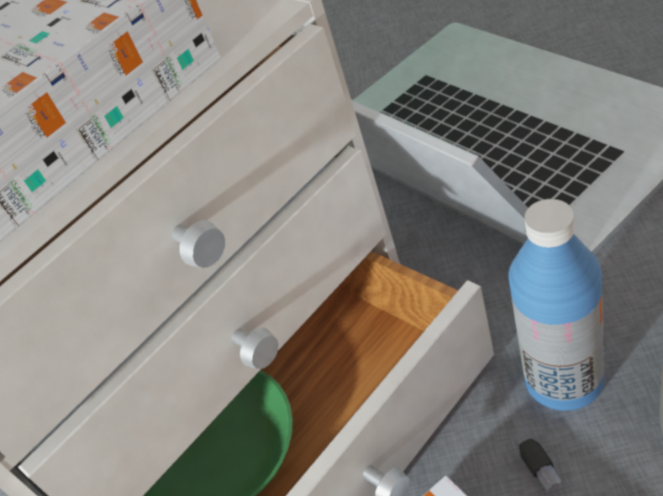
The distance from the plug at column 539, row 464 to the bottle at column 558, row 310 is 126 millimeters.
From the lens, point column 200, row 472 is about 648 millimeters away.
As far as I can tell, the bottle at column 558, row 310 is 533 millimeters from the camera.
The camera sees the plug at column 539, row 464 at a depth of 582 millimeters.
The depth of the laptop at column 518, row 133 exceeds that of point column 234, row 362 by 278 millimeters.
